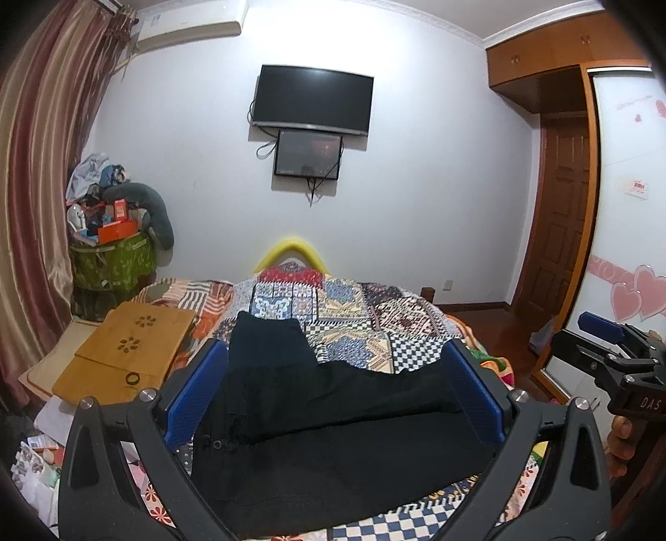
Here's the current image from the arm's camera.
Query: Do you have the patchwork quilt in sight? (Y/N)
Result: Y
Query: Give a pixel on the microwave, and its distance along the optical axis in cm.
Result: I don't see any microwave in this image.
